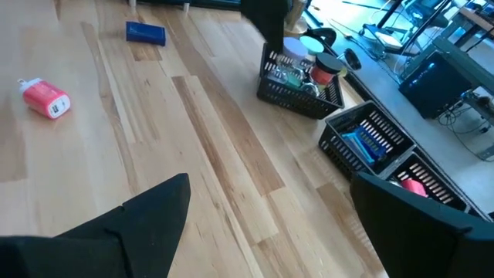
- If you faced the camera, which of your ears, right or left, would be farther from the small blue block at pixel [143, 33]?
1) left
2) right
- 1
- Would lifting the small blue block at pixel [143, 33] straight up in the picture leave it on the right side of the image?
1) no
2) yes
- 1
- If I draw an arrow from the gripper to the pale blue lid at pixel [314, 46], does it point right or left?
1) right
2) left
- 1
